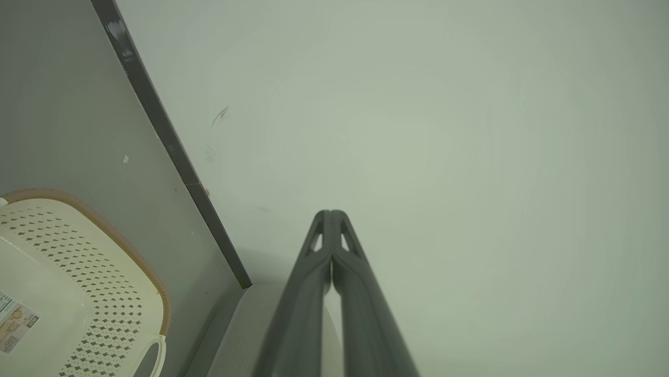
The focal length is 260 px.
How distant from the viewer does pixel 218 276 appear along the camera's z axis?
75.8 cm

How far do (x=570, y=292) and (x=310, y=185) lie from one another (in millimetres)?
753

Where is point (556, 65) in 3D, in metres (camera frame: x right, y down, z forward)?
(0.360, -0.200, 0.402)

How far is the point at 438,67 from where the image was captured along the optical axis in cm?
43.9

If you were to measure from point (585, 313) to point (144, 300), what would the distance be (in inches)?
42.63

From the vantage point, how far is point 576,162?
0.47 metres

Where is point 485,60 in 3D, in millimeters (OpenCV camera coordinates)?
(249, -210, 418)

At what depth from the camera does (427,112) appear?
0.48m

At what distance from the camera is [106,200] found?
17.83 inches

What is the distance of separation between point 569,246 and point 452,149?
0.39 m

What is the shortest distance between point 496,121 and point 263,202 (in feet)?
1.76

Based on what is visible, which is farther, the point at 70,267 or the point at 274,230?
the point at 274,230

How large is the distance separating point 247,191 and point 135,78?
0.33 meters

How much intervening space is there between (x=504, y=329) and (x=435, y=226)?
1.612 feet

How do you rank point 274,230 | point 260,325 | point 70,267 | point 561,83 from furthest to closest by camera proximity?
point 274,230
point 260,325
point 561,83
point 70,267

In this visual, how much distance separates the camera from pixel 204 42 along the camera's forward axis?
47.1 centimetres

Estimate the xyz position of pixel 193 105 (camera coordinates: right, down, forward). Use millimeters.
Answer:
(-295, -175, 542)

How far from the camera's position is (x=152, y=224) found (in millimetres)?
548

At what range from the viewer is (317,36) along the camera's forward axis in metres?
0.44

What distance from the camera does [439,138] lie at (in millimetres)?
504

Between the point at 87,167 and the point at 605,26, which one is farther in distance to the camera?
the point at 87,167

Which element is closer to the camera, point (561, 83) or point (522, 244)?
point (561, 83)

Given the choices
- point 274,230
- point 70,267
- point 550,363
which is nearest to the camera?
point 70,267
